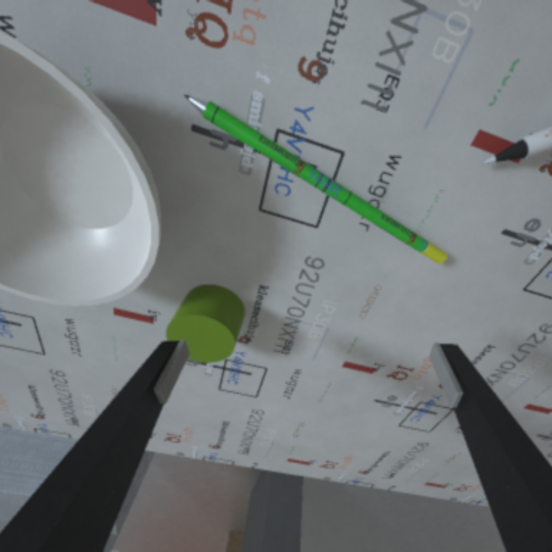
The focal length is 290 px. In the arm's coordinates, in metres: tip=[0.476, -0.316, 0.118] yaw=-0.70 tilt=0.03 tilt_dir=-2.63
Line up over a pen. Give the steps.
Pen: pixel (314, 177)
Where the gripper would land: (311, 278)
Gap right in the picture ≈ 0.001 m
Gap up in the picture ≈ 0.060 m
Picture right, in the arm's axes = (cos(yaw), sin(yaw)) = (cos(-0.70), sin(-0.70)) = (0.765, -0.644)
Picture up, in the arm's axes = (-sin(yaw), cos(yaw)) = (0.644, 0.765)
Move = gap right × picture right + gap up × picture up = 0.001 × (0.765, -0.644) + 0.060 × (0.644, 0.765) = (0.039, 0.045) m
New position = tip + move = (0.476, -0.316) + (0.039, 0.045) = (0.515, -0.271) m
Distance to move = √(0.039² + 0.045²) = 0.060 m
Lined up before the move (within 0.02 m)? 0.060 ≥ 0.02, so no
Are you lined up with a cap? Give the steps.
Cap: pixel (207, 322)
Where the gripper would land: (311, 278)
Gap right in the picture ≈ -0.053 m
Gap up in the picture ≈ -0.010 m
Picture right, in the arm's axes = (cos(yaw), sin(yaw)) = (cos(-0.70), sin(-0.70)) = (0.765, -0.644)
Picture up, in the arm's axes = (-sin(yaw), cos(yaw)) = (0.644, 0.765)
Move = gap right × picture right + gap up × picture up = -0.053 × (0.765, -0.644) + (-0.010) × (0.644, 0.765) = (-0.047, 0.026) m
New position = tip + move = (0.476, -0.316) + (-0.047, 0.026) = (0.429, -0.290) m
Distance to move = √((-0.047)² + 0.026²) = 0.054 m
Lined up (within 0.02 m)? 0.054 ≥ 0.02, so no
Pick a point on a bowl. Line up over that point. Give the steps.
Bowl: pixel (39, 176)
Where the gripper would land: (311, 278)
Gap right in the picture ≈ -0.124 m
Gap up in the picture ≈ 0.057 m
Picture right, in the arm's axes = (cos(yaw), sin(yaw)) = (cos(-0.70), sin(-0.70)) = (0.765, -0.644)
Picture up, in the arm's axes = (-sin(yaw), cos(yaw)) = (0.644, 0.765)
Move = gap right × picture right + gap up × picture up = -0.124 × (0.765, -0.644) + 0.057 × (0.644, 0.765) = (-0.058, 0.123) m
New position = tip + move = (0.476, -0.316) + (-0.058, 0.123) = (0.418, -0.193) m
Distance to move = √((-0.058)² + 0.123²) = 0.136 m
Lined up before the move (within 0.02 m)? 0.136 ≥ 0.02, so no
